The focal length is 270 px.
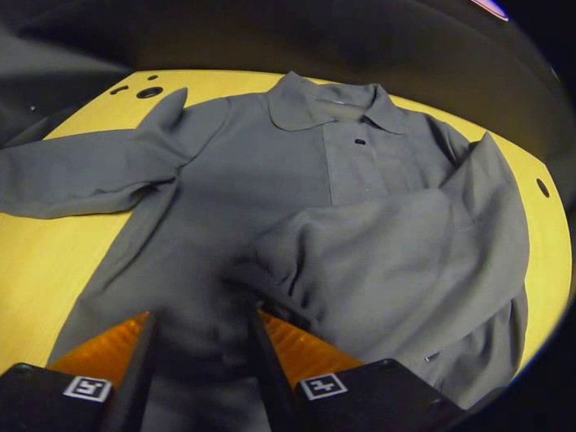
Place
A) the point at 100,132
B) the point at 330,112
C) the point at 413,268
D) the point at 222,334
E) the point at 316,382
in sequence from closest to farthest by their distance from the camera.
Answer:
the point at 316,382 < the point at 222,334 < the point at 413,268 < the point at 100,132 < the point at 330,112

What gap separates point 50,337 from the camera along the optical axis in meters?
0.134

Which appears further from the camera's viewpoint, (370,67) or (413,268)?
(370,67)

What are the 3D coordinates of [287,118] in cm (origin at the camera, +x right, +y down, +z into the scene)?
(0.7, -15.7, 35.7)

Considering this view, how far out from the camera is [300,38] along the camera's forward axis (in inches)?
14.16

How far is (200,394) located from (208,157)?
0.282 metres

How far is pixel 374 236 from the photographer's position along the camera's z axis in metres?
0.228

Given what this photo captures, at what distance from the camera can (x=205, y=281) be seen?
7.65 inches

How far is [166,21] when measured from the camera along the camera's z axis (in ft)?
1.080

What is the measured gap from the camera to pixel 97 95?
492mm

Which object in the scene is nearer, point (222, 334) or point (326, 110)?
point (222, 334)

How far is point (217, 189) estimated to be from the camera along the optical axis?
10.52 inches

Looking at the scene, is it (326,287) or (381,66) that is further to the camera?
(381,66)

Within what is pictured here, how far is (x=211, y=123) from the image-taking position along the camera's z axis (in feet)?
1.085

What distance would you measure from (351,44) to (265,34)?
15.4cm

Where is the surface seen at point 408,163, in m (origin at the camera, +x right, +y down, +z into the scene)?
(0.168, -0.074, 0.321)

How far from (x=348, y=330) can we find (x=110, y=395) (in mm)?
159

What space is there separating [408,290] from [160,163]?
276mm

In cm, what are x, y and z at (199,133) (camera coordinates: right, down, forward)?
(-11.3, -12.6, 31.7)

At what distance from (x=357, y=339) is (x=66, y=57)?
83.1 cm

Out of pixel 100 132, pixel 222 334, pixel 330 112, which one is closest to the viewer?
pixel 222 334

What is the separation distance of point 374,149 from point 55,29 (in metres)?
0.760

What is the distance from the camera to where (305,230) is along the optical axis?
8.90 inches
